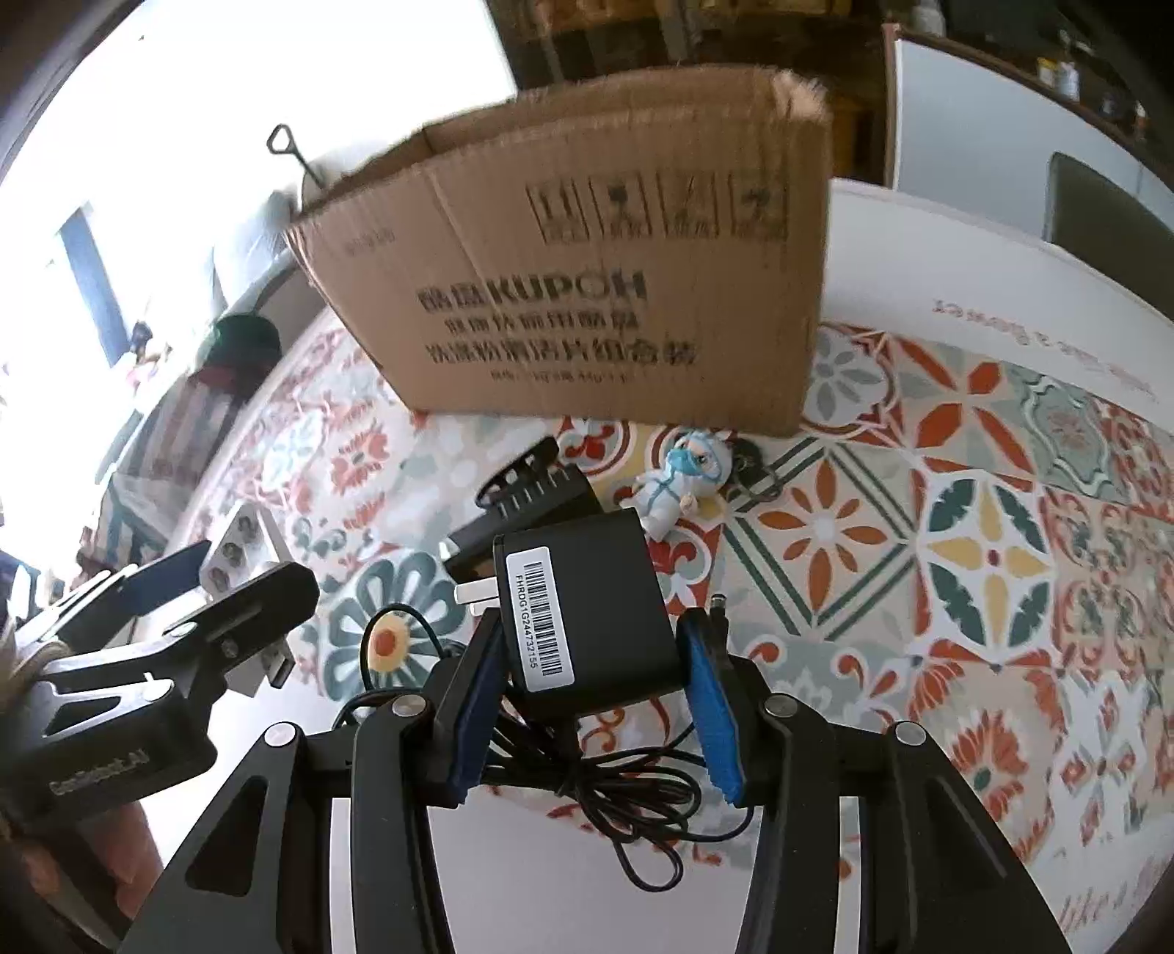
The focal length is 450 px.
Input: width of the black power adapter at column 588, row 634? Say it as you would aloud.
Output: Four centimetres
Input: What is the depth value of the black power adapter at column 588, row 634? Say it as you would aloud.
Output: Ten centimetres
